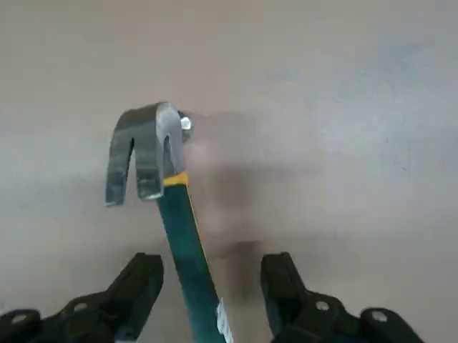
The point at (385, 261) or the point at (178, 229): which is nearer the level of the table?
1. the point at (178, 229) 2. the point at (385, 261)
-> 2
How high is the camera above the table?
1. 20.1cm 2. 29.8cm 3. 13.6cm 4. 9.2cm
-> 1
